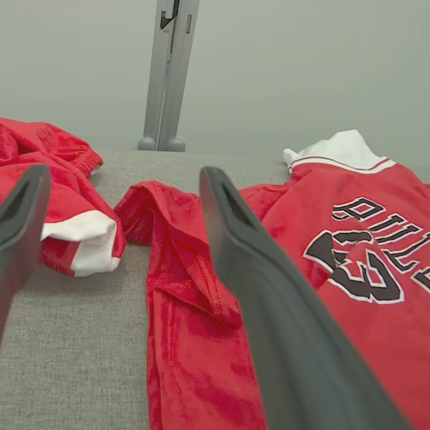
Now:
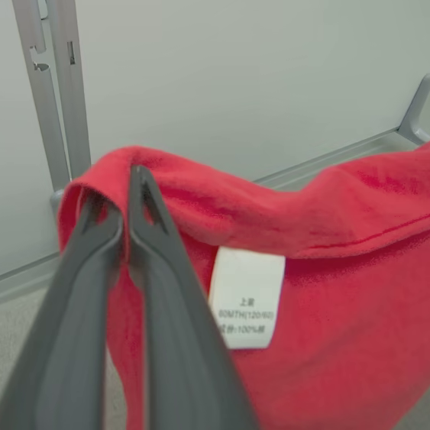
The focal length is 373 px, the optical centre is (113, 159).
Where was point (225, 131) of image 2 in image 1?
[301, 132]
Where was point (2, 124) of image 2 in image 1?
[125, 61]
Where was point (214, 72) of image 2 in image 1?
[299, 72]
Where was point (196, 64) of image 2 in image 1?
[285, 60]
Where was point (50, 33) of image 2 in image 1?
[178, 2]
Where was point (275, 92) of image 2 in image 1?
[355, 110]
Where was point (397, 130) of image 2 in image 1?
out of view
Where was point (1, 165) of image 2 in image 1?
[113, 95]
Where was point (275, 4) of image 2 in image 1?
[364, 28]
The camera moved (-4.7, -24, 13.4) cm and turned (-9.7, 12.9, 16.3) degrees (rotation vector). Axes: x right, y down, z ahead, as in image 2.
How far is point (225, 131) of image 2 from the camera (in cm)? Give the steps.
Same point in image 1: (301, 132)
Lens distortion: small
Without the rotation = (301, 132) rotated by (9.7, -12.9, -16.3) degrees = (188, 34)
Shift in y = 34 - 131 = -97 px
Pixels from centre = 34 - 159 = -125 px
Depth = (focal length * move down - pixels from centre * move ahead) / shift = (373 * (-24) - (-125) * 13.4) / (-97) = (-8952 - (-1675)) / (-97) = -7277 / (-97) = 75.0 cm
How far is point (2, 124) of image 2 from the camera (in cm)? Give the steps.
Same point in image 1: (125, 61)
Lens distortion: small
Without the rotation = (125, 61) rotated by (9.7, -12.9, -16.3) degrees = (-1, 0)
Shift in y = 0 - 124 = -124 px
Pixels from centre = 0 - 159 = -159 px
Depth = (focal length * move down - pixels from centre * move ahead) / shift = (373 * (-24) - (-159) * 13.4) / (-124) = (-8952 - (-2130.6)) / (-124) = -6821.4 / (-124) = 55.0 cm
